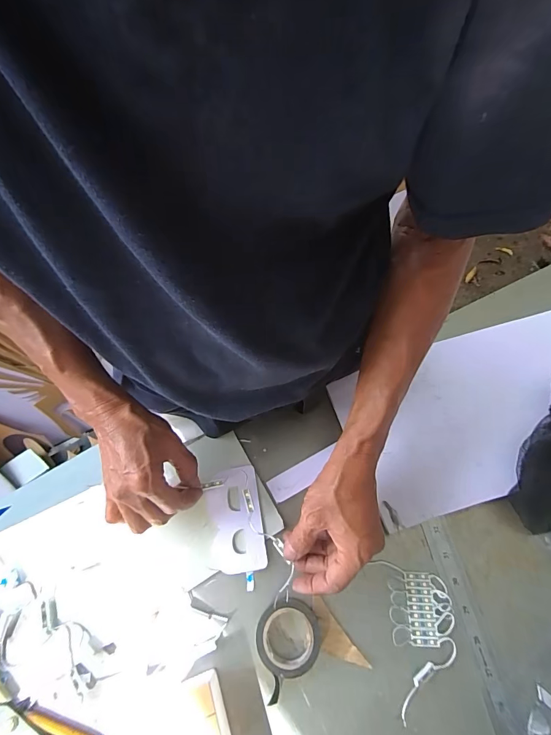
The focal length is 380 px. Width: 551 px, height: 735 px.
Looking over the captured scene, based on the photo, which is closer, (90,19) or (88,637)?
(90,19)

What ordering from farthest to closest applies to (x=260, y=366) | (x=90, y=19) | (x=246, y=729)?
(x=246, y=729)
(x=260, y=366)
(x=90, y=19)

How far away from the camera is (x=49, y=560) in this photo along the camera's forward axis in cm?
40.4

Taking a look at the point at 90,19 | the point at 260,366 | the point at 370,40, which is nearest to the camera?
the point at 90,19

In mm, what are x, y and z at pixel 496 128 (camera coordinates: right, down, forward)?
(124, -134, 210)

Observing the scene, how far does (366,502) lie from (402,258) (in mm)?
225

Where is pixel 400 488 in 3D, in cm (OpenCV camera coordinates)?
(14.1, 13.7, 42.4)

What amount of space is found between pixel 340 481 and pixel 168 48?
0.312 metres

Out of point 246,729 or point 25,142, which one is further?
point 246,729

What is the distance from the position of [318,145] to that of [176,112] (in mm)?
77

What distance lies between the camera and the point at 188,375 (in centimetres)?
32.0

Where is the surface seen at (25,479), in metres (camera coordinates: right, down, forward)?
(-0.741, 0.332, 1.113)

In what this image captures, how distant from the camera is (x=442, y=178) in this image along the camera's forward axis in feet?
0.803

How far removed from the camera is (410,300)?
34.1cm

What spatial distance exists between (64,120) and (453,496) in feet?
1.501

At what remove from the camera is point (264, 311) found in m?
0.272

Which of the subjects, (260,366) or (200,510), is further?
(200,510)

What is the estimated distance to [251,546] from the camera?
404 mm

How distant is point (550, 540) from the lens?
0.407 metres

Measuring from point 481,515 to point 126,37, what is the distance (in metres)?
0.492

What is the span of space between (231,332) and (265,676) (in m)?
0.334

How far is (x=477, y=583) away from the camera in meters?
0.387

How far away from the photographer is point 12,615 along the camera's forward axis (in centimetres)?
37.8
